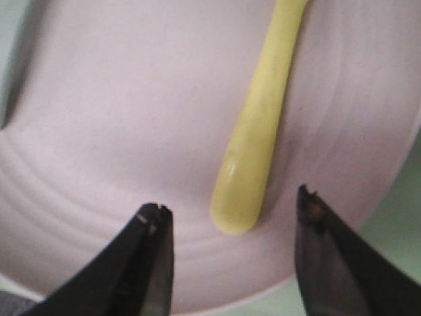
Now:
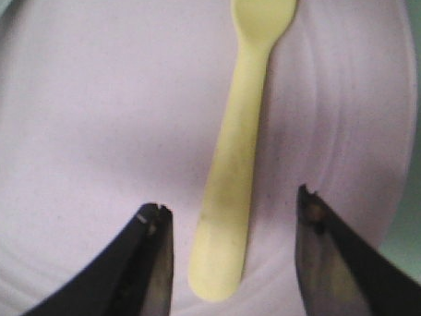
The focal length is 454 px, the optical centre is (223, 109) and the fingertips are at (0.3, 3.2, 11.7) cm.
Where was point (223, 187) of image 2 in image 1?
[252, 125]
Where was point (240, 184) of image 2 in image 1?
[267, 126]
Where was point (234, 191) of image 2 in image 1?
[261, 130]
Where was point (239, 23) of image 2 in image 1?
out of view
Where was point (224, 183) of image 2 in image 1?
[253, 122]
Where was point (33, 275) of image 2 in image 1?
[64, 201]
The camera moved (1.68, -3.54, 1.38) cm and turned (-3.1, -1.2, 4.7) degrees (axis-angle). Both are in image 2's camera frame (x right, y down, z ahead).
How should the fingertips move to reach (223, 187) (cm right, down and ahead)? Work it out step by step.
Match in image 1: (252, 125)
Lens distortion: small
With the camera's turn undone = (252, 125) rotated by (3.1, 1.2, -4.7) degrees = (262, 98)
Disparity in y = 98 − 187 = -89 px
Pixels from centre = 98 − 109 = -11 px
Depth = (focal length × move down − pixels from centre × move ahead) ÷ disparity = (454 × (-3.54) − (-11) × 1.38) ÷ (-89) = (-1607.16 − (-15.18)) ÷ (-89) = -1591.98 ÷ (-89) = 17.9 cm
Right of the camera = (x − centre x) × depth ÷ focal length = (223 − 223) × 17.9 ÷ 454 = 0.0 cm
Down from the camera = (y − centre y) × depth ÷ focal length = (187 − 109) × 17.9 ÷ 454 = 3.1 cm
Offset = (right, down, depth) − fingertips = (0.0, 3.1, 17.9) − (0.3, 3.2, 11.7) = (-0.3, -0.1, 6.2) cm
Between the fingers? no
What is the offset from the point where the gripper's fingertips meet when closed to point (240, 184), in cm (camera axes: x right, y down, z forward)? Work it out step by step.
Match in image 1: (267, 126)
Lens distortion: small
With the camera's turn undone = (267, 126) rotated by (3.1, 1.2, -4.7) degrees = (277, 97)
Disparity in y = 97 − 184 = -87 px
Pixels from centre = 97 − 109 = -12 px
Depth = (focal length × move down − pixels from centre × move ahead) ÷ disparity = (454 × (-3.54) − (-12) × 1.38) ÷ (-87) = (-1607.16 − (-16.56)) ÷ (-87) = -1590.6 ÷ (-87) = 18.3 cm
Right of the camera = (x − centre x) × depth ÷ focal length = (240 − 223) × 18.3 ÷ 454 = 0.7 cm
Down from the camera = (y − centre y) × depth ÷ focal length = (184 − 109) × 18.3 ÷ 454 = 3.0 cm
Offset = (right, down, depth) − fingertips = (0.7, 3.0, 18.3) − (0.3, 3.2, 11.7) = (0.4, -0.2, 6.6) cm
Between the fingers? no
